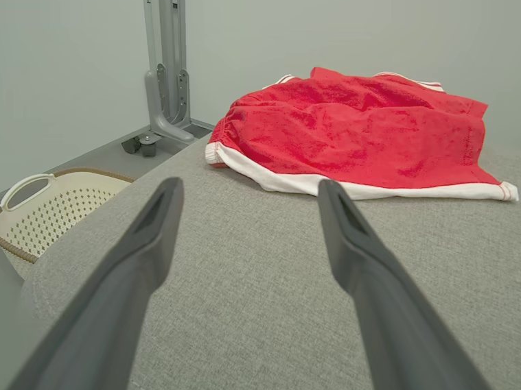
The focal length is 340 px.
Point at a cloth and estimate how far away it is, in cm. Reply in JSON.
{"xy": [385, 135], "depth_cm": 35.9}
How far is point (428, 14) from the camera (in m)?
0.680
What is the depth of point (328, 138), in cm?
35.8
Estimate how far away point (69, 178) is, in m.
0.706
